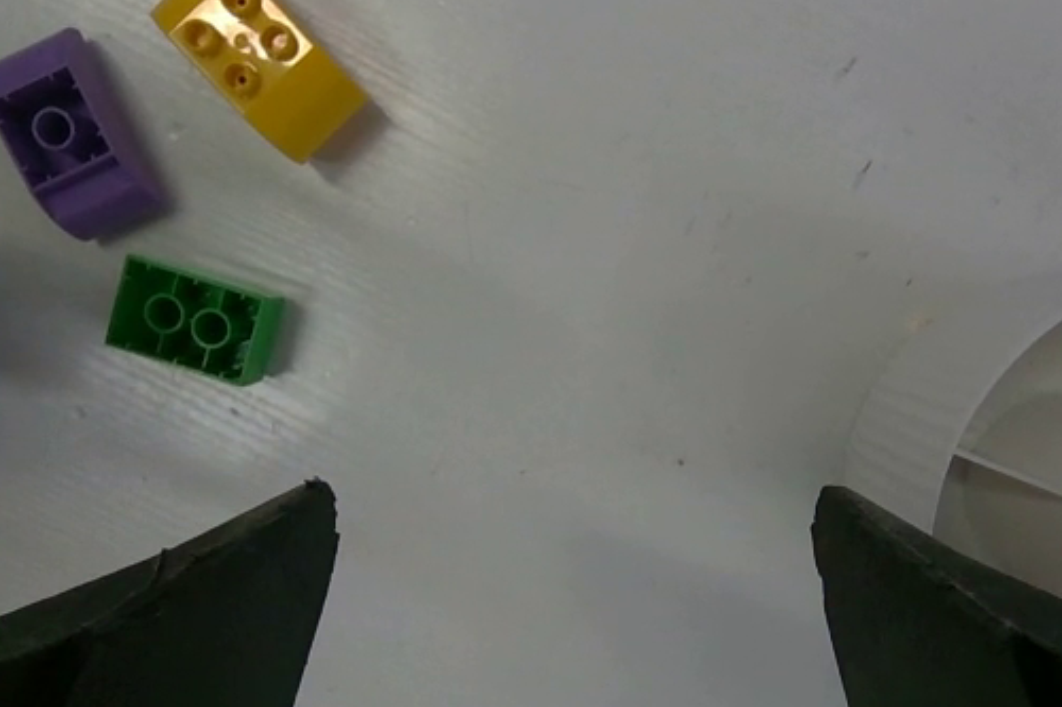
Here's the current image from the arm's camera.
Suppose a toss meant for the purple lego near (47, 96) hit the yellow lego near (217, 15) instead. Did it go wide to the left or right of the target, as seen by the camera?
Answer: Right
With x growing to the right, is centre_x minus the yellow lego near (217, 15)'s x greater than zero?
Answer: Yes
